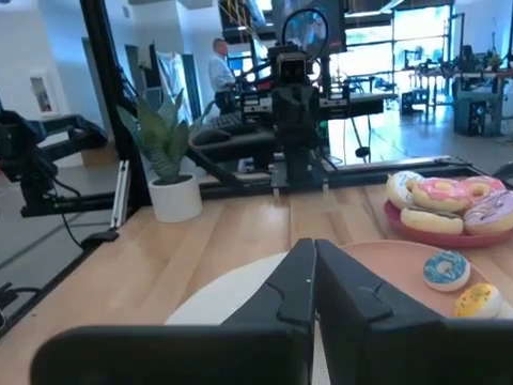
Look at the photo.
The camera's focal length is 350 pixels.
Q: Q: in the gripper's own frame, how should the end effector translate to align with the blue donut in cm?
A: 15.7 centimetres right; 15.4 centimetres down.
Q: how far till the fingertips are even with the salmon-pink plate at (463, 241)
Give it in cm.
A: About 30.8 centimetres.
Q: The blue donut: still ahead of the fingertips after they advance 12 centimetres in the direction they face?
A: Yes.
